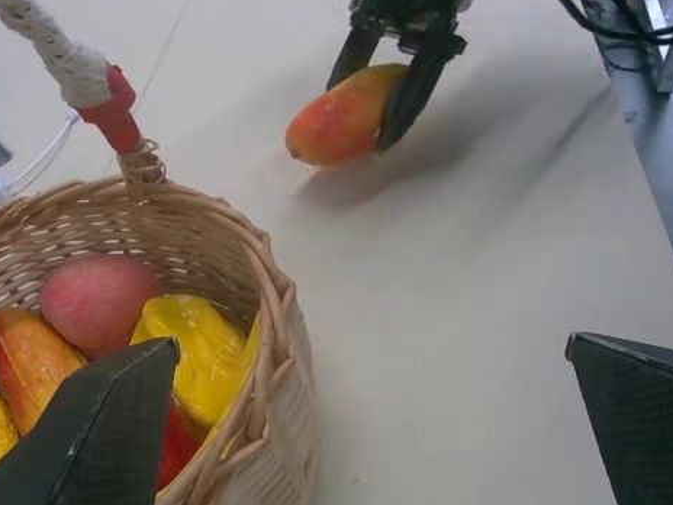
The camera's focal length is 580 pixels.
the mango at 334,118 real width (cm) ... 5
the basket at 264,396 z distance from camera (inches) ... 7
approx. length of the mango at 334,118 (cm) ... 7
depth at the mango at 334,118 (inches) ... 14
